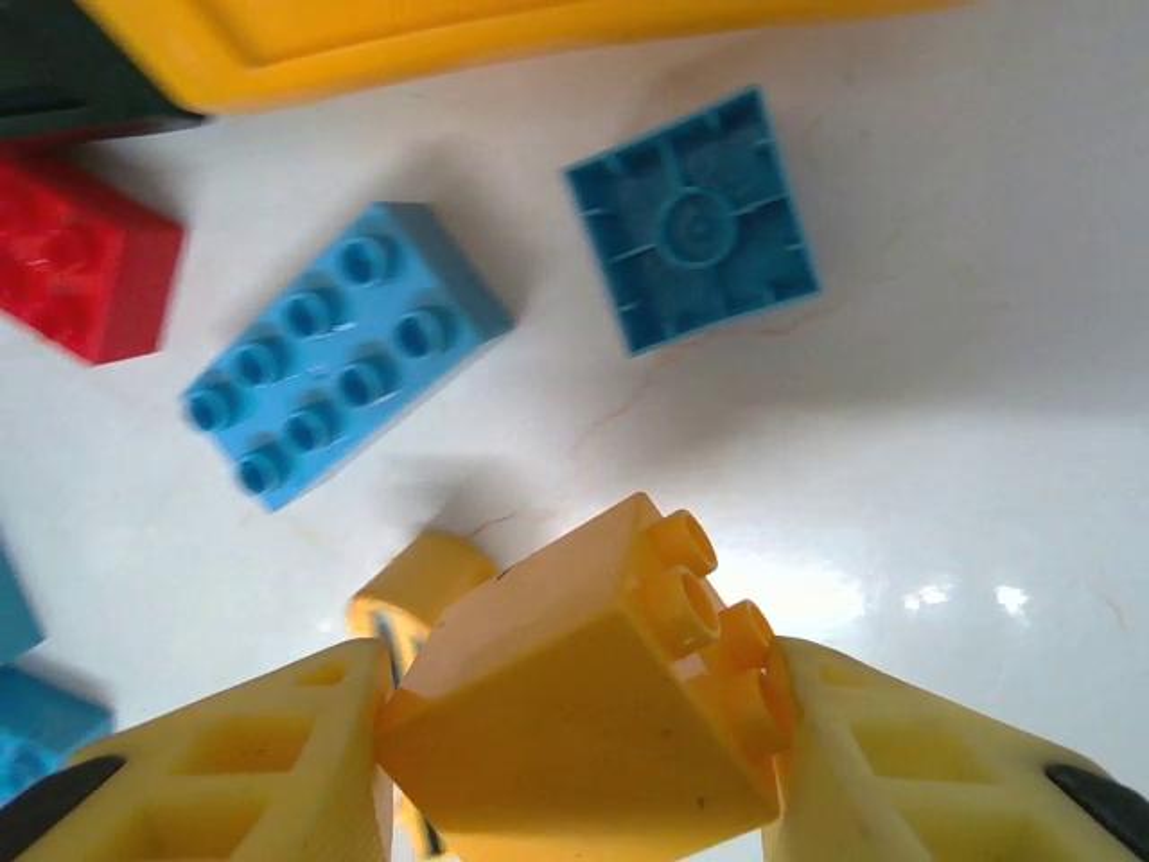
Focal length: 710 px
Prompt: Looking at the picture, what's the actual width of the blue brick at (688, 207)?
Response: Approx. 3.1 cm

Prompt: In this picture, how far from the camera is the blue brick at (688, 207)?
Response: Approx. 11.2 cm

